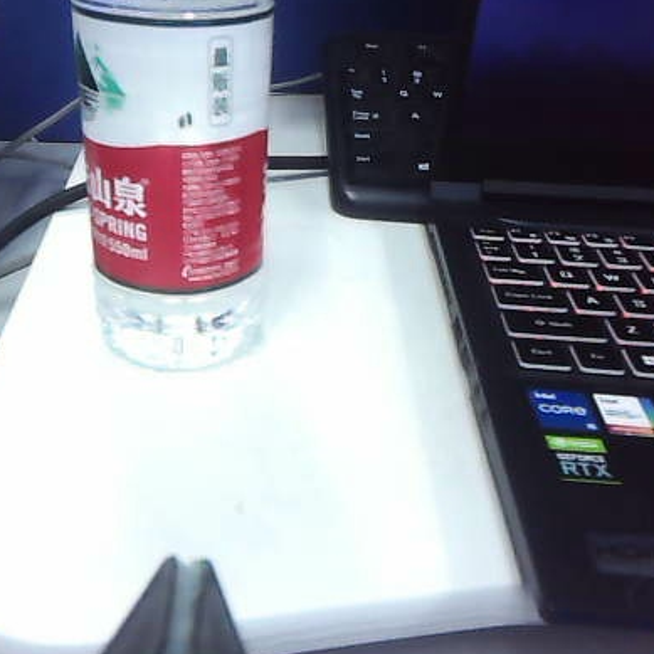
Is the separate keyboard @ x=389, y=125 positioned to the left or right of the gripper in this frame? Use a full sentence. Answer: The lateral correction needed for the separate keyboard @ x=389, y=125 is to the right.
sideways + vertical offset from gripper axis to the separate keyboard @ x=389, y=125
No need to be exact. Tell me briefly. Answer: You'd move 8 cm right and 6 cm down.
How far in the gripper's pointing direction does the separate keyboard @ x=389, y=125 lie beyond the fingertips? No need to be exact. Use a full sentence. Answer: Along the gripper's pointing direction, the separate keyboard @ x=389, y=125 lies ahead of the fingertips by 35 cm.
